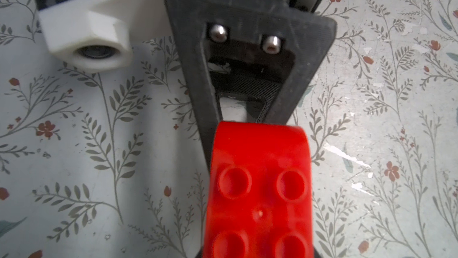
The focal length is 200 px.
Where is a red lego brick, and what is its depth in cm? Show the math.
Location: (259, 229)
Endpoints: (208, 199), (311, 201)
Size in the image = √((311 - 208)² + (201 - 199)²) = 103 px
Actual size ≈ 3.5 cm
Depth = focal length × actual size / size in the image = 200 × 3.5 / 103 = 6.8 cm
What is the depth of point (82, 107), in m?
0.160
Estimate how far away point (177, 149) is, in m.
0.157
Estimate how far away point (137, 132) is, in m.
0.158
